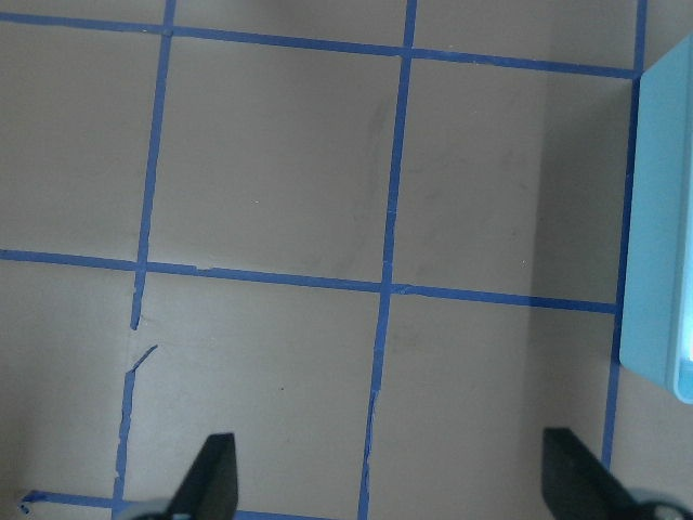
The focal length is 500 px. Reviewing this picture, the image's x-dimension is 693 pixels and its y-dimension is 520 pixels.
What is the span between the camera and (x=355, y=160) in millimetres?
507

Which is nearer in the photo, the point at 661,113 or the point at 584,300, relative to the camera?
the point at 661,113

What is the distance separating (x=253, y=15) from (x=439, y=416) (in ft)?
1.467

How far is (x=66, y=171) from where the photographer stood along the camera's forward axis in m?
0.502

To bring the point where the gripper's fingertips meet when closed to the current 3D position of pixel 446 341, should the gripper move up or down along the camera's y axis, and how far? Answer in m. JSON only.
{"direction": "down", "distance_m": 0.026}

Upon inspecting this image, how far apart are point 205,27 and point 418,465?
1.615 ft

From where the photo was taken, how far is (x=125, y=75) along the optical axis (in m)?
0.504

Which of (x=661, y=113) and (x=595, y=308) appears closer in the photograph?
(x=661, y=113)

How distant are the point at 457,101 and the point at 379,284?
0.664ft

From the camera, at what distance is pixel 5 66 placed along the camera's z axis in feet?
1.647

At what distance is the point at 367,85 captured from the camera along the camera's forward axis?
1.666ft

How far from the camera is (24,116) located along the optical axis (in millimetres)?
502

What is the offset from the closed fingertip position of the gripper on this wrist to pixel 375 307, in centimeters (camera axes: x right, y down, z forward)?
(1.1, -0.9, 34.6)

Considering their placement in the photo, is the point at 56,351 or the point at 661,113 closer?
the point at 661,113

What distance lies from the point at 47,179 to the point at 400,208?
0.356m

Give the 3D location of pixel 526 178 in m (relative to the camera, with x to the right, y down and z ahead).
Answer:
(0.177, -0.080, 0.509)

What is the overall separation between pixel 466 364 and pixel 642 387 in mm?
182

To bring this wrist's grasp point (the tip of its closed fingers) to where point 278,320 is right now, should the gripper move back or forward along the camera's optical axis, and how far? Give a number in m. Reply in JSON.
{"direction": "forward", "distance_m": 0.344}

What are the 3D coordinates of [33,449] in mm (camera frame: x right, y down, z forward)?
(-321, 193, 498)

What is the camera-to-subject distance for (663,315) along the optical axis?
0.434m

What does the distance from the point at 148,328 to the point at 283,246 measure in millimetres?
158

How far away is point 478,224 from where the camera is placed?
1.666 feet

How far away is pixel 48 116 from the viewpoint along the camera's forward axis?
502mm

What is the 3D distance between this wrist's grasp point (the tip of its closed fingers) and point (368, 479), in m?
0.380

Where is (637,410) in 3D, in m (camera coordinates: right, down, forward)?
(0.289, 0.156, 0.507)
